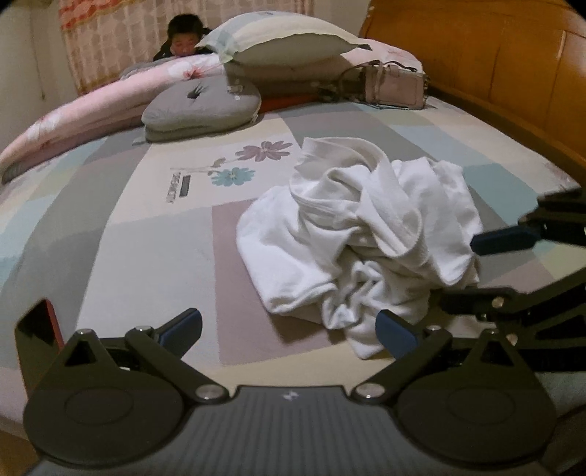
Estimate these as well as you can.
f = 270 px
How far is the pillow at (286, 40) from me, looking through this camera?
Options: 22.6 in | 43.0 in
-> 22.6 in
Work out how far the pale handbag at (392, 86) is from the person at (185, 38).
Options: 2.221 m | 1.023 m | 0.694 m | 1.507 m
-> 1.023 m
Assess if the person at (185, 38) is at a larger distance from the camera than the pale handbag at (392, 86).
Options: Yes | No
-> Yes
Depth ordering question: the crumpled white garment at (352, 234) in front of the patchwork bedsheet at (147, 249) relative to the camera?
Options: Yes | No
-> Yes
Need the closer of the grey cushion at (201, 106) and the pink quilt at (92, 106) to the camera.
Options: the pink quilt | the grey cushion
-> the grey cushion
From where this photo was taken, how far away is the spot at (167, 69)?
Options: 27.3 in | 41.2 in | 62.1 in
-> 27.3 in
